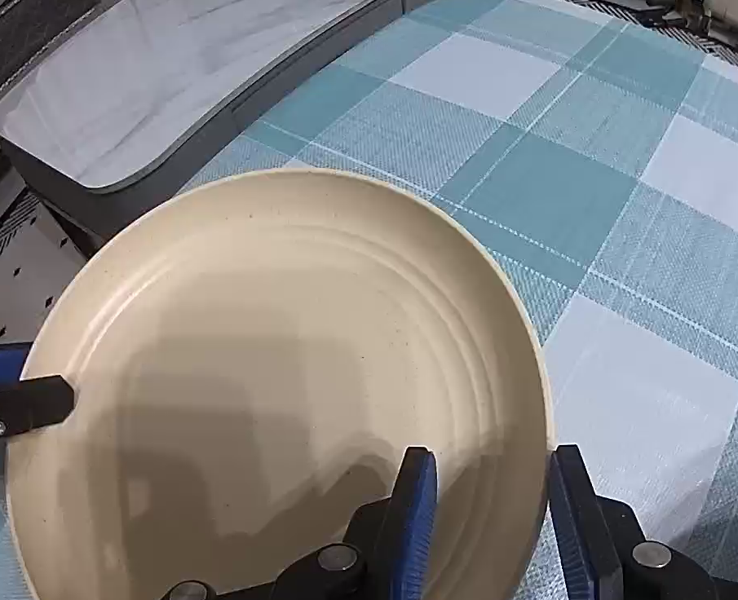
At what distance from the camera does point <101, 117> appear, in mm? 478 mm
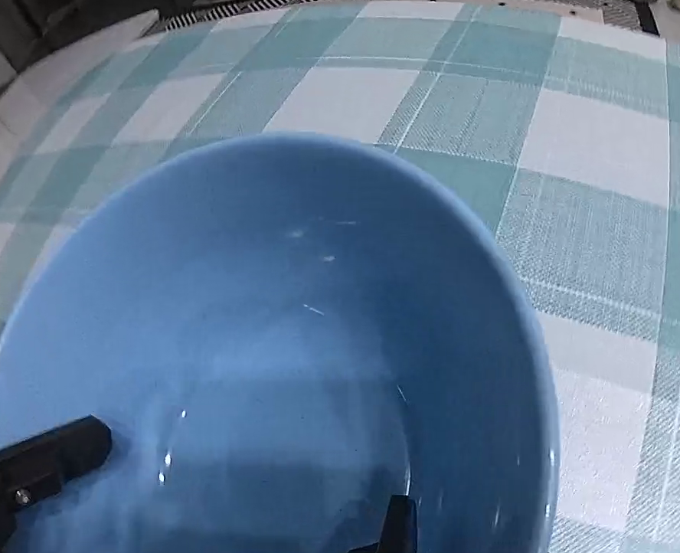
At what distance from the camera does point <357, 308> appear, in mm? 155 mm
